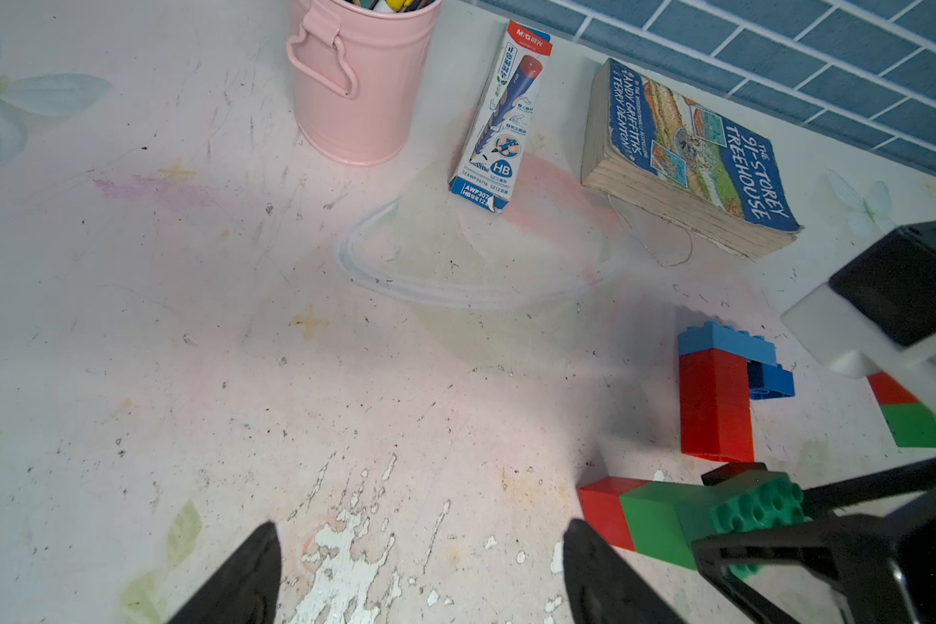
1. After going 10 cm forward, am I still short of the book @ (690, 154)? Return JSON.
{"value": true}
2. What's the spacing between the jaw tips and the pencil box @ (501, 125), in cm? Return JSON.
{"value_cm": 32.0}
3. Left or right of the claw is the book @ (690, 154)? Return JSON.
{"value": "right"}
